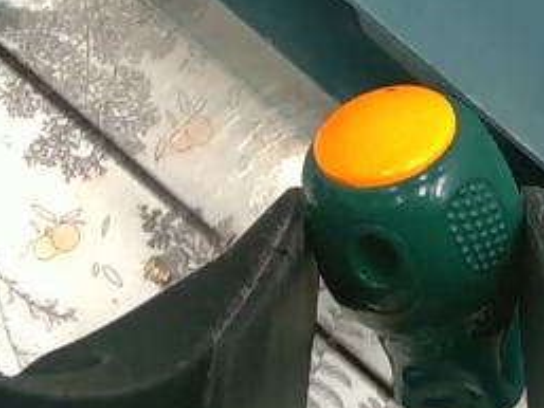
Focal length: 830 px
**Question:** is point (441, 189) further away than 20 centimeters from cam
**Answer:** No

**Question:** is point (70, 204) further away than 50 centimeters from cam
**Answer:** No

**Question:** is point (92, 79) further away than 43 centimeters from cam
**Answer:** No

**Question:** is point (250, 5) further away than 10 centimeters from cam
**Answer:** Yes

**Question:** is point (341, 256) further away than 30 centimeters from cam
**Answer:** No

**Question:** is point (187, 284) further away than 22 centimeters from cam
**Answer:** No

